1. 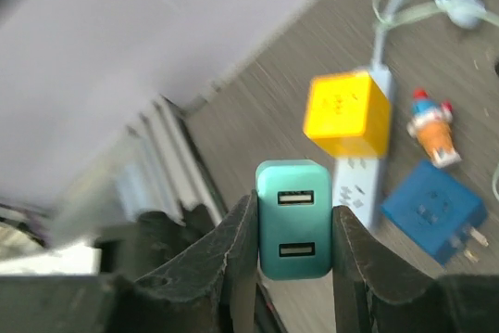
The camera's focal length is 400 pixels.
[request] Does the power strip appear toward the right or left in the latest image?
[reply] right
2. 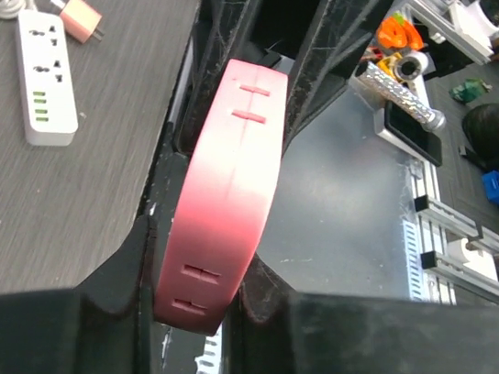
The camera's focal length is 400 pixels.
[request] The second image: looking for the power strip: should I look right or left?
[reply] left
